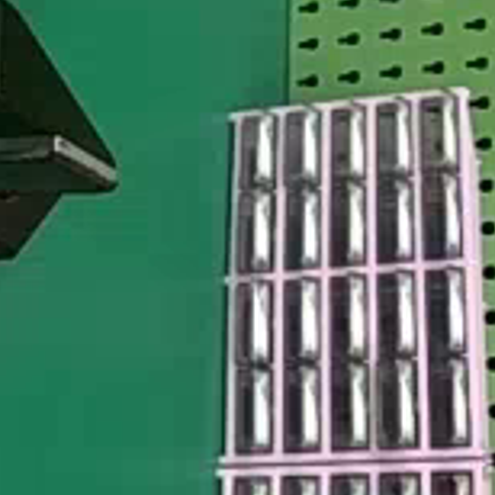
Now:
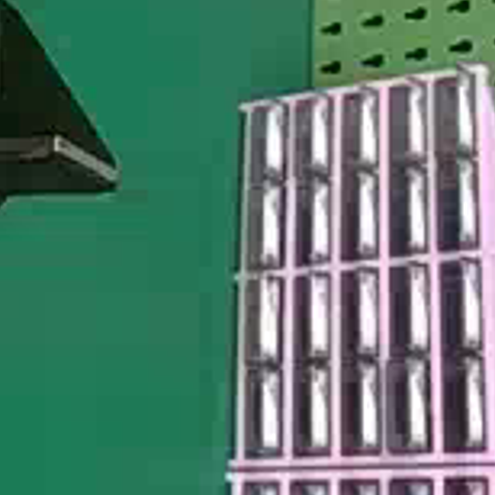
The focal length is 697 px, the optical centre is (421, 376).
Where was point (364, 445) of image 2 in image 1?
[354, 441]
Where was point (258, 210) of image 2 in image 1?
[249, 216]
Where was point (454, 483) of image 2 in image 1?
[441, 477]
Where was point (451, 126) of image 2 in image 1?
[436, 144]
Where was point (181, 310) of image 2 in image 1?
[180, 310]
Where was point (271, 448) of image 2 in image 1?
[262, 445]
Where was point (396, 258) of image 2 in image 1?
[384, 265]
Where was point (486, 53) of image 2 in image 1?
[459, 74]
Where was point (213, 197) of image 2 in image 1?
[207, 202]
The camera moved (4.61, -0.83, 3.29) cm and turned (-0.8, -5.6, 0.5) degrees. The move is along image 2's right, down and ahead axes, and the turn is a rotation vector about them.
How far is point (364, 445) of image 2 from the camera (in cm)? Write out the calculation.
Match in image 1: (354, 441)
Lens distortion: small
With the camera's turn undone = (354, 441) rotated by (0.8, 5.6, -0.5) degrees = (423, 431)
Parallax in x = 423 - 364 = 59 px
Pixels from centre = 423 - 421 = 2 px
Depth = (focal length * move right - pixels from centre * move ahead) / parallax = (697 * 4.61 - 2 * 3.29) / 59 = (3213.17 - 6.58) / 59 = 3206.59 / 59 = 54.3 cm
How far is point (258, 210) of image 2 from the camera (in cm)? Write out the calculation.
Match in image 1: (249, 216)
Lens distortion: small
With the camera's turn undone = (249, 216) rotated by (0.8, 5.6, -0.5) degrees = (318, 210)
Parallax in x = 318 - 258 = 60 px
Pixels from centre = 318 - 421 = -103 px
Depth = (focal length * move right - pixels from centre * move ahead) / parallax = (697 * 4.61 - (-103) * 3.29) / 60 = (3213.17 - (-338.87)) / 60 = 3552.04 / 60 = 59.2 cm
